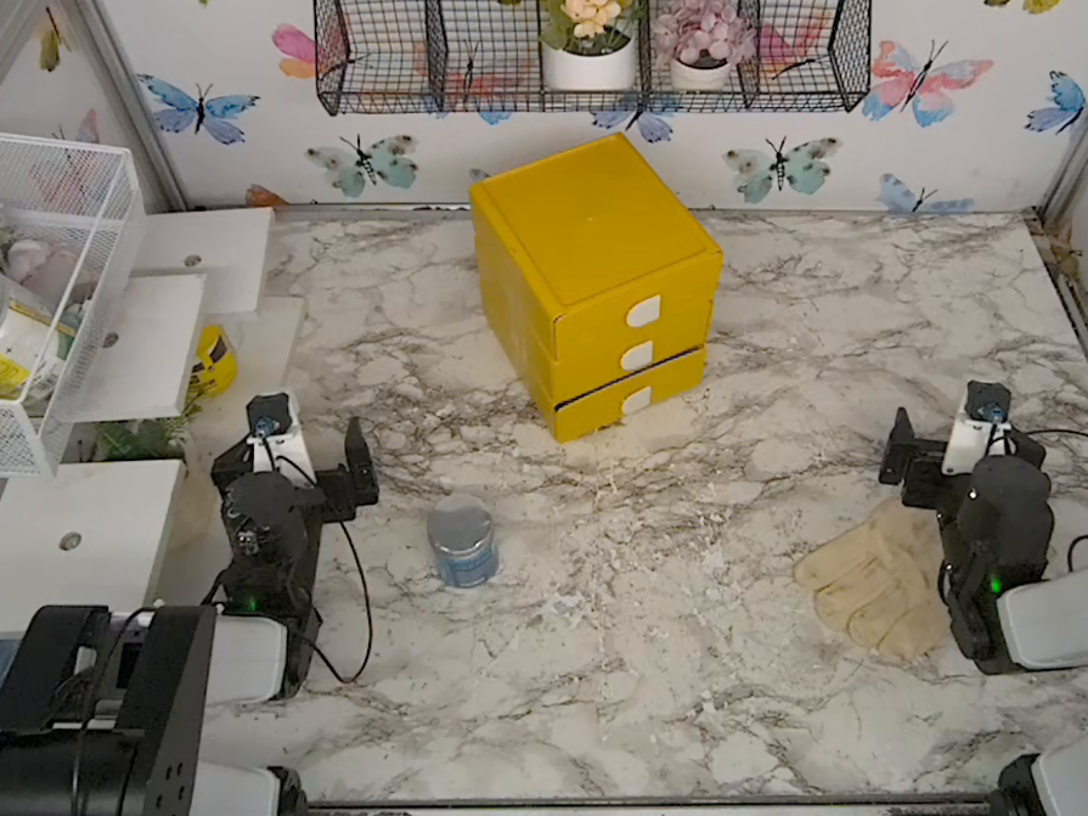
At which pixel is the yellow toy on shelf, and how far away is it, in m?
(215, 355), 0.994 m
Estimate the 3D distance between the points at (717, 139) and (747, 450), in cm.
41.9
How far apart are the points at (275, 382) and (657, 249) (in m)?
0.475
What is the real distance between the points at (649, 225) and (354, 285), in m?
0.431
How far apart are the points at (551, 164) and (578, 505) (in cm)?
36.2
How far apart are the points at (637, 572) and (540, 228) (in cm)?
35.9
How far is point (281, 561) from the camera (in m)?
0.714
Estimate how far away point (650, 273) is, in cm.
87.9
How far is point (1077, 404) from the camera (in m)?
1.045
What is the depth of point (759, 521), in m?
0.958
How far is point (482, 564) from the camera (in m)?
0.875
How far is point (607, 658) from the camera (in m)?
0.869
